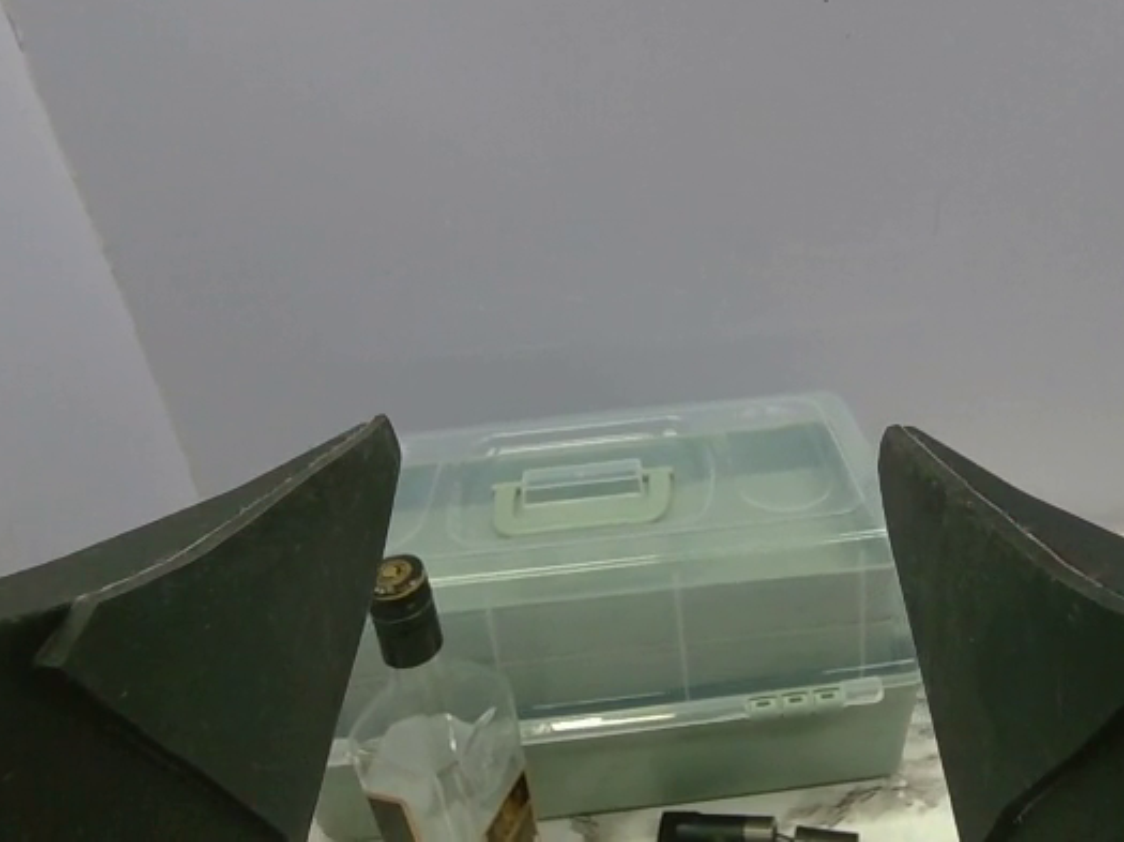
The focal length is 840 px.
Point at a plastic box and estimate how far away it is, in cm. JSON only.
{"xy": [675, 575], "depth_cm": 48.8}
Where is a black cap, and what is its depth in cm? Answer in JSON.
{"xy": [403, 615], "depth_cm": 38.1}
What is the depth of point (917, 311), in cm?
70.1
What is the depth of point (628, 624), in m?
0.495
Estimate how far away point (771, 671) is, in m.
0.511
